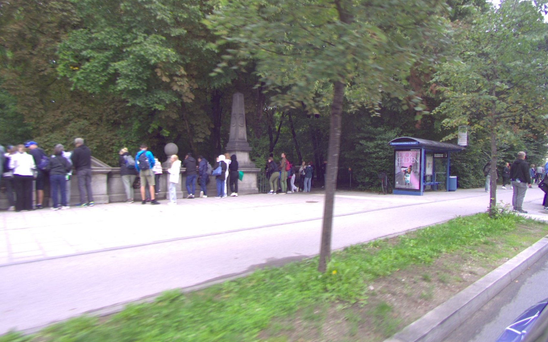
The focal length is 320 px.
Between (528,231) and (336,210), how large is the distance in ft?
13.2

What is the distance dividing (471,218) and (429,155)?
11187 mm

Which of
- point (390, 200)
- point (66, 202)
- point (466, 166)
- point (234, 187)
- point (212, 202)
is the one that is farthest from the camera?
point (466, 166)

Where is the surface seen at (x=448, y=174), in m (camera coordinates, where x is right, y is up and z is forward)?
(11.46, -0.19, 21.71)

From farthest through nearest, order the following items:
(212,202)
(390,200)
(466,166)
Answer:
(466,166) → (390,200) → (212,202)

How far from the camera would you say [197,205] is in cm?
969

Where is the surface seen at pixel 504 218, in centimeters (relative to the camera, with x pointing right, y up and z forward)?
(523, -104, 755)

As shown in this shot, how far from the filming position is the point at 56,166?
323 inches

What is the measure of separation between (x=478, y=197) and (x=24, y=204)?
16076mm

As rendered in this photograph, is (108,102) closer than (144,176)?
No

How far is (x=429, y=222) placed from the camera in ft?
23.8

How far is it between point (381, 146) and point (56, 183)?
14.3 metres

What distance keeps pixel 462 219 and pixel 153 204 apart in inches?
323

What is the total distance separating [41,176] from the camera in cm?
825

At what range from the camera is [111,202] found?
9590mm

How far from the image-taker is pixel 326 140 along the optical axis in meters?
23.0

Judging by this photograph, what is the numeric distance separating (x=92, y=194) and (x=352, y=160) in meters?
13.9

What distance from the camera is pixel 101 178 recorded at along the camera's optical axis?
31.2 ft

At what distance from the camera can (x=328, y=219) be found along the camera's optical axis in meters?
7.28

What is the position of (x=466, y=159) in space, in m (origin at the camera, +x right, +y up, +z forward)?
(12.71, 0.72, 21.88)

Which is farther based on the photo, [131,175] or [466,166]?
[466,166]

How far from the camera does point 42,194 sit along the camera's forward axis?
27.8 feet
